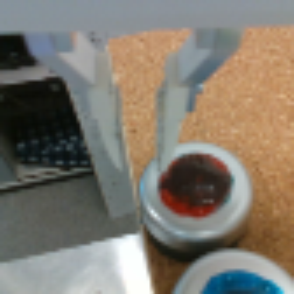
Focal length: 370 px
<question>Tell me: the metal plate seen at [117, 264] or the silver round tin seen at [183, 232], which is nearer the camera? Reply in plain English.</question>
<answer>From the camera's viewpoint, the closer of the metal plate seen at [117, 264] and the silver round tin seen at [183, 232] is the silver round tin.</answer>
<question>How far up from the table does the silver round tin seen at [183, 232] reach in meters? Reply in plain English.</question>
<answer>In this pose, the height of the silver round tin seen at [183, 232] is 0.04 m.</answer>
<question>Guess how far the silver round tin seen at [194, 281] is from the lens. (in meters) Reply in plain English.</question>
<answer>The silver round tin seen at [194, 281] has a depth from the camera of 0.18 m.</answer>
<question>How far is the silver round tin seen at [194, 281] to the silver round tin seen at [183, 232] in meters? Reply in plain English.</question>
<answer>Measured point to point, the silver round tin seen at [194, 281] and the silver round tin seen at [183, 232] are 0.03 m apart.</answer>
